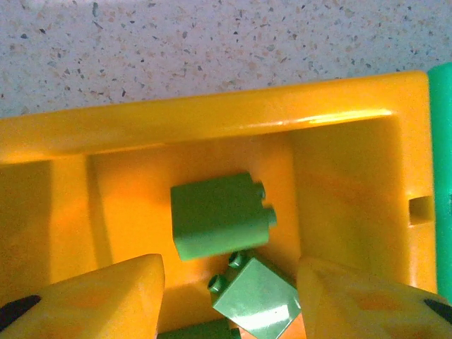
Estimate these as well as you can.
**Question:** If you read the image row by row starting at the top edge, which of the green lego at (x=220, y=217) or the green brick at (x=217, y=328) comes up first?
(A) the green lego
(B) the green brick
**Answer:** (A)

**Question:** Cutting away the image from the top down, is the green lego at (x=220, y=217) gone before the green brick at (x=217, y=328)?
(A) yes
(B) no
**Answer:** (A)

